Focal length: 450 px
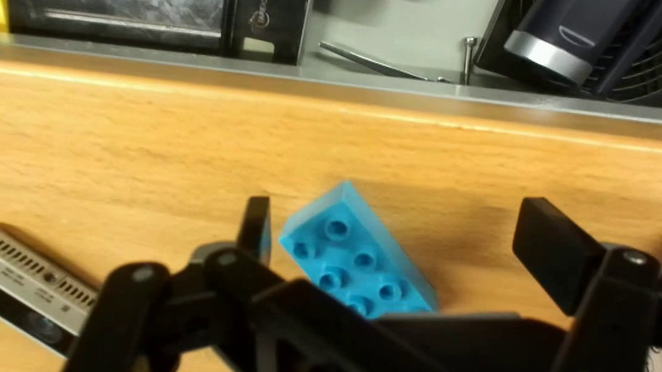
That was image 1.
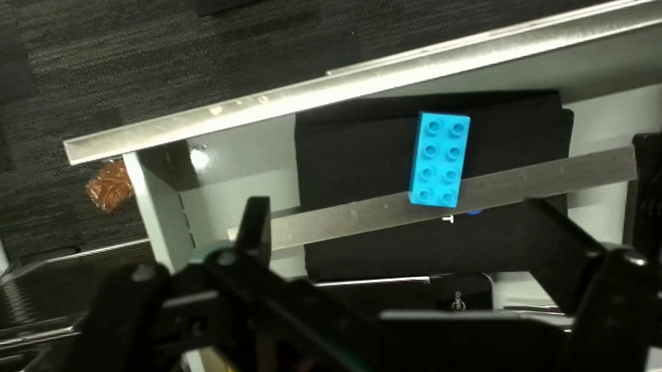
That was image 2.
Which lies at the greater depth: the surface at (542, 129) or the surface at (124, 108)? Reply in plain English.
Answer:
The more distant is the surface at (124, 108).
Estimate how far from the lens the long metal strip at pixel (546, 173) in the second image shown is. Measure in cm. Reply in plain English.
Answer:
I'd estimate 34.8 cm.
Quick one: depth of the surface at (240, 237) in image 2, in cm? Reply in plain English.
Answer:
Its depth is about 12.6 cm.
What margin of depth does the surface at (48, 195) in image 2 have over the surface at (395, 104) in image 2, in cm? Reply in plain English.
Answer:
Just about 84.4 cm.
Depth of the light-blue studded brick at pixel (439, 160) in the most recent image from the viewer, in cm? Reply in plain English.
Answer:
Close to 32.2 cm.
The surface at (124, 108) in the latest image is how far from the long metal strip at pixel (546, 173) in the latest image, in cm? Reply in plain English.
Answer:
approx 108.3 cm
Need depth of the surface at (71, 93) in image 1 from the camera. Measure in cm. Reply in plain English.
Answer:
It's about 17.4 cm away.
